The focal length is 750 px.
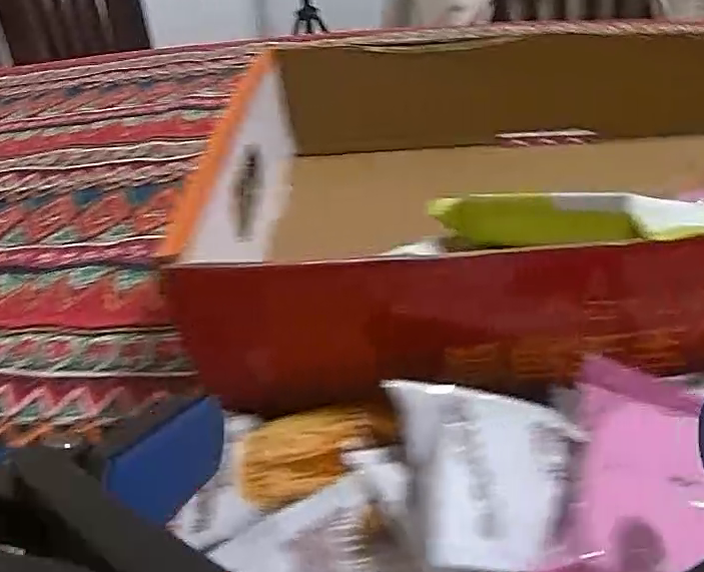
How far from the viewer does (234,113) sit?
33.5 cm

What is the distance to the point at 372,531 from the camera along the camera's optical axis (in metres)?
0.19

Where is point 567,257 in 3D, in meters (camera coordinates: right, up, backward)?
(0.065, 0.008, -0.220)

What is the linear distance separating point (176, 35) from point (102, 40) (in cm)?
36.2

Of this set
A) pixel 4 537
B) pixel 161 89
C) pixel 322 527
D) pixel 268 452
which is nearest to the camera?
pixel 4 537

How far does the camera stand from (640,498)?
15.8 cm

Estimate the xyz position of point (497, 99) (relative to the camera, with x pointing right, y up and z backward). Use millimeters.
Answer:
(85, 110, -426)

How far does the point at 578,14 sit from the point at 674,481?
3.798 feet

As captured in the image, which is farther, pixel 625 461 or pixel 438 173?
pixel 438 173

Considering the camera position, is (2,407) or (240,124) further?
(240,124)

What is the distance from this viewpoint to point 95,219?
0.42 metres

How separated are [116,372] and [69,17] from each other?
82.3 cm

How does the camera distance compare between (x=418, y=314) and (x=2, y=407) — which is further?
(x=2, y=407)

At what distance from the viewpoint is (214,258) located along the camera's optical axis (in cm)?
28.1

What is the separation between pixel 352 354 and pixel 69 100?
46.9 centimetres

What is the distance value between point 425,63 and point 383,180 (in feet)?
0.24

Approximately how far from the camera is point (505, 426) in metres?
0.20

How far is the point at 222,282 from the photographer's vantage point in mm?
234

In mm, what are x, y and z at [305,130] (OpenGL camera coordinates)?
(-29, 92, -444)

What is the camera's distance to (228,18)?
163.7 cm

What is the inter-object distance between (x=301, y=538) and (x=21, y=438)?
0.470ft

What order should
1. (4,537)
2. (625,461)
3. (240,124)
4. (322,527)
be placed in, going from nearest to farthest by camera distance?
(4,537) < (625,461) < (322,527) < (240,124)

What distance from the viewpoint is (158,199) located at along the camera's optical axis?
42.8 centimetres
